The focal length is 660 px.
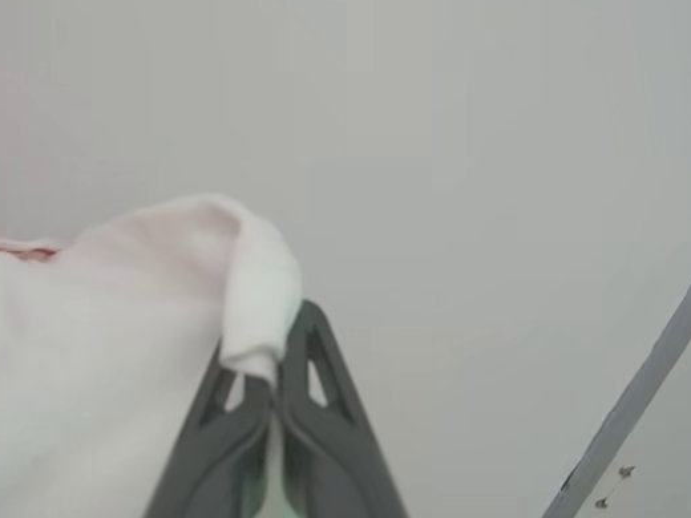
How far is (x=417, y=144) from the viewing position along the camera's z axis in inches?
14.35

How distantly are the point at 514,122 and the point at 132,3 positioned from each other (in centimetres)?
21.1

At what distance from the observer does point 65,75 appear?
33.2cm

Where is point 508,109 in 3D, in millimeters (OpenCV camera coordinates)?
(86, -79, 357)

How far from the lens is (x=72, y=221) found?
379 mm

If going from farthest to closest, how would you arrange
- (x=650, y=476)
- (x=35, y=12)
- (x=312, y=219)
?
(x=650, y=476) > (x=312, y=219) > (x=35, y=12)

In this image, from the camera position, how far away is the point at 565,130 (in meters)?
0.365

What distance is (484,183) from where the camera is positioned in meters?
0.380

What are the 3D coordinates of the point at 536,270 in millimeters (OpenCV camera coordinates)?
(113, 7, 415)

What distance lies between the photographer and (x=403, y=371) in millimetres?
450

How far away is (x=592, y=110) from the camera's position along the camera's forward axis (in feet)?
1.182

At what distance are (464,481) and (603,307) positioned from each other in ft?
0.551

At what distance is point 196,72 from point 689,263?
1.072ft

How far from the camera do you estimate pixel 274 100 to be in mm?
347

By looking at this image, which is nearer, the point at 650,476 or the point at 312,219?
the point at 312,219

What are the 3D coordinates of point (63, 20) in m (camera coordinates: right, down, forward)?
(-0.146, -0.123, 0.317)

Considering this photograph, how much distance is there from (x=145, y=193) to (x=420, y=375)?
21.6 cm

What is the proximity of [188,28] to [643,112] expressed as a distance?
0.804ft

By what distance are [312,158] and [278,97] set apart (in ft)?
0.132

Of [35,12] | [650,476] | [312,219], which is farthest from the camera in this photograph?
[650,476]

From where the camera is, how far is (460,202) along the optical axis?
0.384 meters

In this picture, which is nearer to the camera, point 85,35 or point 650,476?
point 85,35
